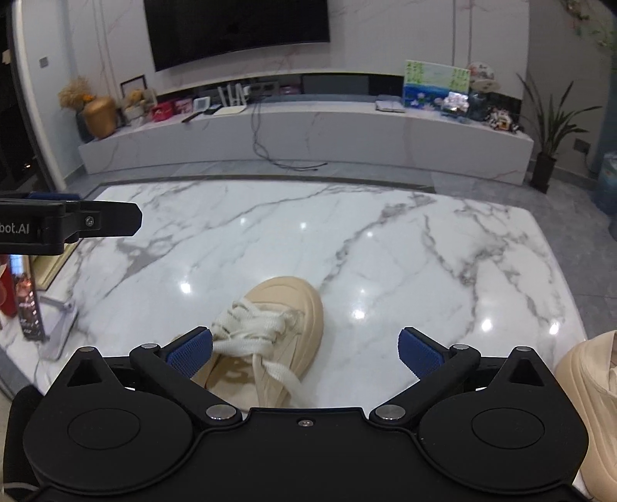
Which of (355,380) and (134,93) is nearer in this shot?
(355,380)

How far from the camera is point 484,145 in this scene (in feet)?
4.196

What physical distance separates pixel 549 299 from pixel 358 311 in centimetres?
31.7

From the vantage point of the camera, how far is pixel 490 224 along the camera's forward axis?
472mm

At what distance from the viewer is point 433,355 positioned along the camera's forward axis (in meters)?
0.104

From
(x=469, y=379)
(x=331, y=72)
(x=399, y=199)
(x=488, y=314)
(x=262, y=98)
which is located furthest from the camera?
(x=262, y=98)

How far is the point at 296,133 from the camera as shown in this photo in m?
1.527

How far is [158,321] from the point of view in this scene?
0.368m

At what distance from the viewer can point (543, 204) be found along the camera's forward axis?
1212 mm

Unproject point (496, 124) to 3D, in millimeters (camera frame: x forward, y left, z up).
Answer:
(1221, -1060, 750)

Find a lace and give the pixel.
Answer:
(280,373)

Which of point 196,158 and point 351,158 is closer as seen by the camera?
point 351,158

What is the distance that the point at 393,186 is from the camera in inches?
53.86

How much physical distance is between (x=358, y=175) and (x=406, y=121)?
40.3cm

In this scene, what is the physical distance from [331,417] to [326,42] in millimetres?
1709

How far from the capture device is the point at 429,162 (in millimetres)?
1455

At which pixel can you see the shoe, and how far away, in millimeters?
(270, 332), 249 millimeters

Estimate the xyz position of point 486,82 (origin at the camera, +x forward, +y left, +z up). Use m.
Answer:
(1.148, -1.002, 0.984)

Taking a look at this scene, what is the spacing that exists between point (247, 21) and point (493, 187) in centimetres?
169.2
